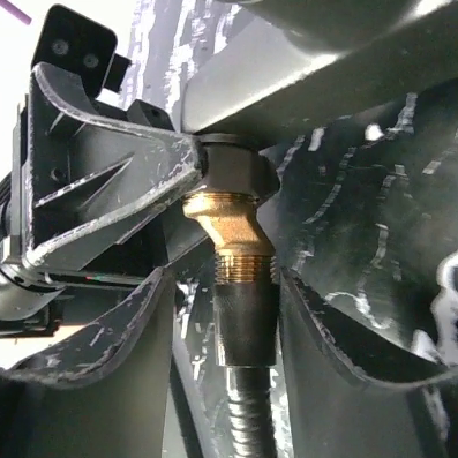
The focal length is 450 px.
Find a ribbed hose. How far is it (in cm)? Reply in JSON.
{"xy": [248, 384], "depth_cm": 13.0}
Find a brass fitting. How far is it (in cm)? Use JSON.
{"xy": [227, 215], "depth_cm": 14.3}
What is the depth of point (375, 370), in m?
0.067
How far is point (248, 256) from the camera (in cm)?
13.7
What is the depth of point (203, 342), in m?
0.279
